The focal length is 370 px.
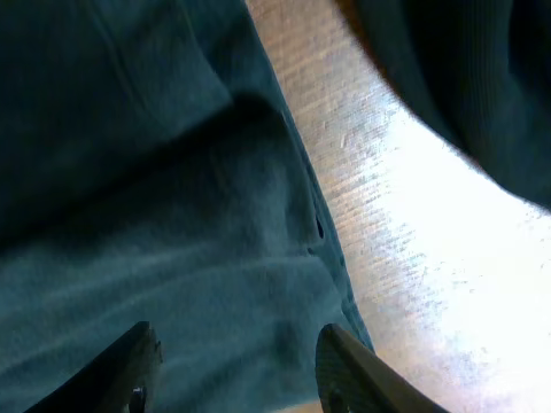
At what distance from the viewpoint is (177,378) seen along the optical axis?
0.549ft

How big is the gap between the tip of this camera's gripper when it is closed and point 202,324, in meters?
0.063

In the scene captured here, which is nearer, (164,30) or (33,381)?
(164,30)

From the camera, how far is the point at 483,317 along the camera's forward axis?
18.0 cm

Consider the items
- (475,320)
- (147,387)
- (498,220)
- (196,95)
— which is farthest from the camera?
(475,320)

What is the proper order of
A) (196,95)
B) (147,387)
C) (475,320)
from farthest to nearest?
(475,320) → (196,95) → (147,387)

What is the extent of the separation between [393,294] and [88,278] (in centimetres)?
12.2

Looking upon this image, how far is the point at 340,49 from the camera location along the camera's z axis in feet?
0.361

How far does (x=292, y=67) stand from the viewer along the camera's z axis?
4.35 inches

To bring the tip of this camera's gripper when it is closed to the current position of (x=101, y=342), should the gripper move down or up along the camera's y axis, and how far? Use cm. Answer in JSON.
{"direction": "down", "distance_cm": 2.2}

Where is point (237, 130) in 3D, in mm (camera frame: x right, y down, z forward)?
(-12, -23, 111)

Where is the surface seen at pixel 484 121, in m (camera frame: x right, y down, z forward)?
(0.059, -0.024, 0.111)

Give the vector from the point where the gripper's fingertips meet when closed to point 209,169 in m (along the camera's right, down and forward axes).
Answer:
(-0.010, -0.046, 0.017)

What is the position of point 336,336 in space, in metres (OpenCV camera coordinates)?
(0.013, 0.029, 0.085)

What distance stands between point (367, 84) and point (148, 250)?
8.6 cm

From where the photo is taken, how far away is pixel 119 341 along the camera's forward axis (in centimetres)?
7.6

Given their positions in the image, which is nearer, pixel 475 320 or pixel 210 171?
pixel 210 171

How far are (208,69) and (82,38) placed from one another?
34 mm

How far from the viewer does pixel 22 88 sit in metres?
0.097

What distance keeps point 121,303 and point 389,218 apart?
0.107 meters

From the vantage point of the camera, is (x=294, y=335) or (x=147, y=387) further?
(x=294, y=335)

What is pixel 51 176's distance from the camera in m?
0.111

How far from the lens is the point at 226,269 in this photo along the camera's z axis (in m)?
0.137

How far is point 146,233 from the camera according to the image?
0.114 metres

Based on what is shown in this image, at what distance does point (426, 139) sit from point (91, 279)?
12.4 cm

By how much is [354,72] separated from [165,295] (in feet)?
0.338

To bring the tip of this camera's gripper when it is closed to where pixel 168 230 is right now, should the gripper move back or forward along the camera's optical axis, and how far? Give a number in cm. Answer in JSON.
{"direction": "forward", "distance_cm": 2.0}
